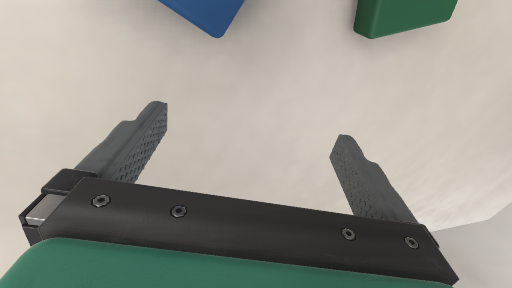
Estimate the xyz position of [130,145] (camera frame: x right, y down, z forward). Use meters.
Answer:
(-0.056, 0.001, 0.111)

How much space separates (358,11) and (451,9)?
0.315 ft

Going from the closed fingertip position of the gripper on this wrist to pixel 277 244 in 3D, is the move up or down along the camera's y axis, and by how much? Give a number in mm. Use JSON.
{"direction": "down", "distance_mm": 35}

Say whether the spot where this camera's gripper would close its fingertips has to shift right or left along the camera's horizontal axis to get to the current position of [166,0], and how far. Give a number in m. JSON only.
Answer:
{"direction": "left", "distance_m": 0.051}

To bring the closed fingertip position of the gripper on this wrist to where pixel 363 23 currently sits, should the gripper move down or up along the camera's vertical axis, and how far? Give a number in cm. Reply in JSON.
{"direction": "up", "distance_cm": 10.6}

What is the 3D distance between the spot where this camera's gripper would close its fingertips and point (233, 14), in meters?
0.08

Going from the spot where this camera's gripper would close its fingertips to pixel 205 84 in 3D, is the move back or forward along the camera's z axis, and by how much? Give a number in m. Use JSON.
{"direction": "forward", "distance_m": 0.072}

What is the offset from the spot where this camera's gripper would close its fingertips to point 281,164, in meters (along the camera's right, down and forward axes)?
(0.037, 0.037, 0.186)

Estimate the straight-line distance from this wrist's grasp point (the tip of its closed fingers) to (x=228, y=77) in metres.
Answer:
0.10

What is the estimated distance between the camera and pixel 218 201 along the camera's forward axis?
76mm

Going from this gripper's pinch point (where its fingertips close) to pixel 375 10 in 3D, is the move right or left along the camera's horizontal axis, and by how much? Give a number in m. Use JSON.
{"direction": "right", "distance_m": 0.107}

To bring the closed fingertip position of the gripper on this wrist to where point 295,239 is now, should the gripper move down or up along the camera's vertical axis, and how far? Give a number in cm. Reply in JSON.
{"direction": "down", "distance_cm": 3.5}

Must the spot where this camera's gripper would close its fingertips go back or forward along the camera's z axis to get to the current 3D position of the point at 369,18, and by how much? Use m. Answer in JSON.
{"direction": "forward", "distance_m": 0.064}

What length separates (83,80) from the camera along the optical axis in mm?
198

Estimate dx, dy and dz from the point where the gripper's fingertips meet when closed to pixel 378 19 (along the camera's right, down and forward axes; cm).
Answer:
(11.2, -10.4, 6.0)

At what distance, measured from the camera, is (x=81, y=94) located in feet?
0.67

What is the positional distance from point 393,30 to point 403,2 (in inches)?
0.93

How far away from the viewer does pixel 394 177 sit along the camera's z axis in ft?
1.65

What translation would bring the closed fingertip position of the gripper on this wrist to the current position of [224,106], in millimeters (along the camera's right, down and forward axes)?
(-31, -31, 94)

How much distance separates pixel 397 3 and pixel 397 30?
26mm
